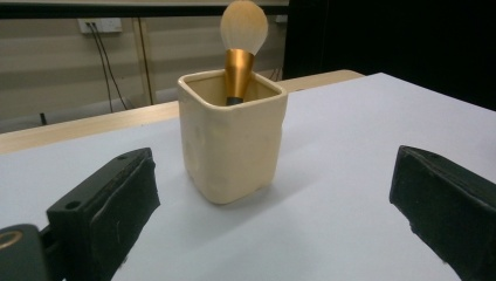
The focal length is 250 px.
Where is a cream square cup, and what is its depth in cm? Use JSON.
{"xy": [232, 135], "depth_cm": 20.1}
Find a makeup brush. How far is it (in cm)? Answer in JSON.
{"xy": [243, 21], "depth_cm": 23.3}
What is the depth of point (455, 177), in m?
0.06
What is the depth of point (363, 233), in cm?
23.5
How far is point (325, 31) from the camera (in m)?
1.43
